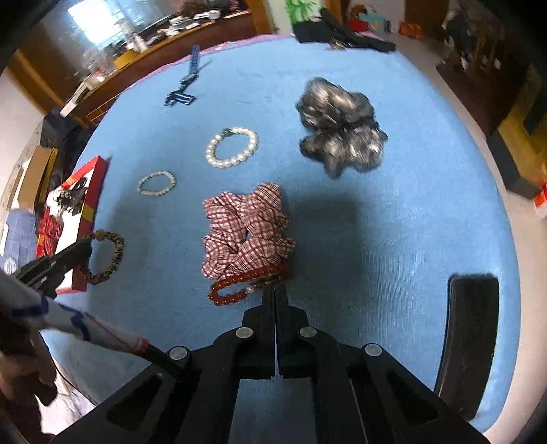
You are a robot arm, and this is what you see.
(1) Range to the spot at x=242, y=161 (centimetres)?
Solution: 23.2 centimetres
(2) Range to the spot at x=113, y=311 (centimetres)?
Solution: 20.5 centimetres
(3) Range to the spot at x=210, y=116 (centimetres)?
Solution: 28.2 centimetres
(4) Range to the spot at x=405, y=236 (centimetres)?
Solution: 16.6 centimetres
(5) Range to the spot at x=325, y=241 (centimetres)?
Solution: 18.2 centimetres
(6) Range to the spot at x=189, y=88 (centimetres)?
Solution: 34.3 centimetres
